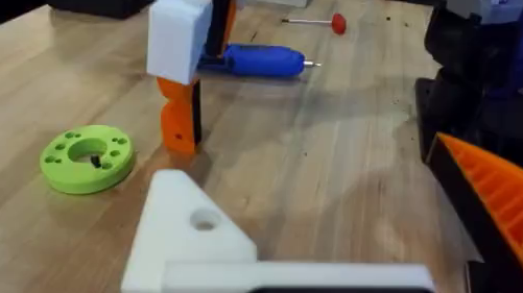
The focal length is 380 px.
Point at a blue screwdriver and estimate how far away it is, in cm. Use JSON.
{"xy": [258, 60], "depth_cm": 53.9}
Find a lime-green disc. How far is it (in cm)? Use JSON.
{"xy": [76, 176], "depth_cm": 35.6}
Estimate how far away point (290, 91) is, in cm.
54.1
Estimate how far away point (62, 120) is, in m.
0.46
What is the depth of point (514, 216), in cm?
15.8
